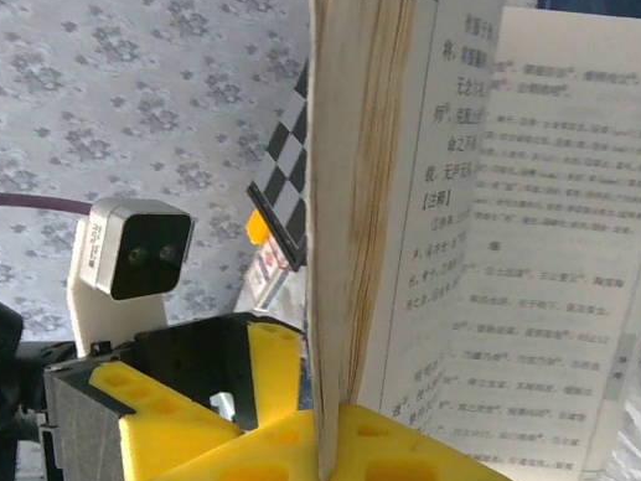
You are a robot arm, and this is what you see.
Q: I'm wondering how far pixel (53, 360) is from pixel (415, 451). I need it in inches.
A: Around 8.9 in
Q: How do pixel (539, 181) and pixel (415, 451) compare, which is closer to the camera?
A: Pixel (415, 451)
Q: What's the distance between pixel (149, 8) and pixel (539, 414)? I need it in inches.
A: Around 21.4 in
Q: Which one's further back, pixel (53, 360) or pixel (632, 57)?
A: Pixel (53, 360)
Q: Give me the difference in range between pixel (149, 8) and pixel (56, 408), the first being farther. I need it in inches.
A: Around 14.3 in
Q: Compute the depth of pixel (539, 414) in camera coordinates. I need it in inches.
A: Around 8.2 in
